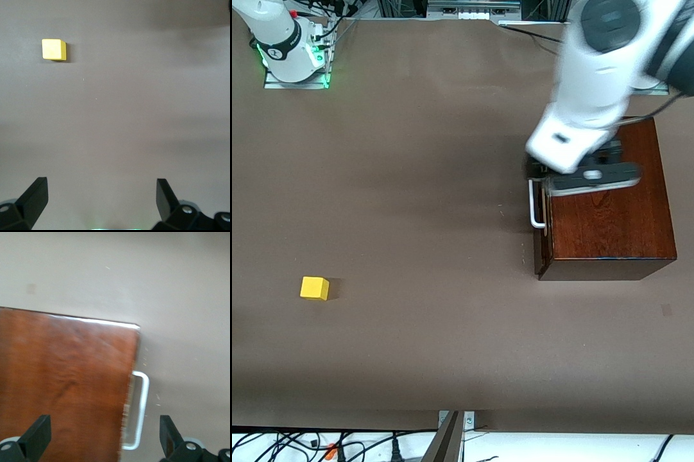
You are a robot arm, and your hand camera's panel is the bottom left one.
How far must the jaws travel forward to reach the level of the handle at (x=140, y=409) (centimetres)?
35.8 centimeters.
Estimate how far the handle at (x=140, y=409) sits to the left or right of the gripper tips. Measure in centimetres.
7.8 centimeters right.
